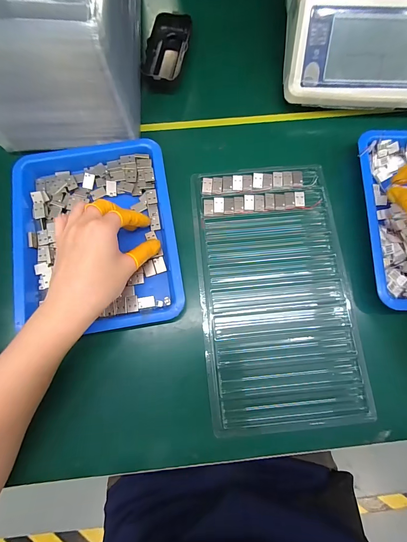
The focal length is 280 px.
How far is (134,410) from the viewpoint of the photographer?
293 millimetres

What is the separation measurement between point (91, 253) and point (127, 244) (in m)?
0.084

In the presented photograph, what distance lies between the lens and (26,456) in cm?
26.9

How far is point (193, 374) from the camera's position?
29.7cm

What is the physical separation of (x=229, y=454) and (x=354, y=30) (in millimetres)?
478

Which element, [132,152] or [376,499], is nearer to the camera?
[132,152]

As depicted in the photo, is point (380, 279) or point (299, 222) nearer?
point (380, 279)

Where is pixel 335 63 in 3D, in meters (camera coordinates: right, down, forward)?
(0.155, -0.245, 0.324)

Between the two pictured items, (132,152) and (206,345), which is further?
(132,152)

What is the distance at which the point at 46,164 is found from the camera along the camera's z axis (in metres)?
0.332

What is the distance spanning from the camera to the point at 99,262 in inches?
9.36

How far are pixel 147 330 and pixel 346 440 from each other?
236 millimetres

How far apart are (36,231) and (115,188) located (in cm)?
10.2

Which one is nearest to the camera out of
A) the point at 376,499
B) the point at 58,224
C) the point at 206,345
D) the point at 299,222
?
the point at 58,224

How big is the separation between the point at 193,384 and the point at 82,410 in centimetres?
11.7

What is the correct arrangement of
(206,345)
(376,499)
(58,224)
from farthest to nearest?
(376,499)
(206,345)
(58,224)

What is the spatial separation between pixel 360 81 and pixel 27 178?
0.412 m

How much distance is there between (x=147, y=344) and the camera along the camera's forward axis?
0.304 metres

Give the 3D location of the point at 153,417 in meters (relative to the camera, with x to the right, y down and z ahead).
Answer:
(-0.053, 0.155, 0.291)

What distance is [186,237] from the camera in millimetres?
334

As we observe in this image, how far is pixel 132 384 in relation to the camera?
298 mm

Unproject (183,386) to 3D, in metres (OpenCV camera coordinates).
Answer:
(-0.021, 0.125, 0.297)

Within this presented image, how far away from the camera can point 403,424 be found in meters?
0.282
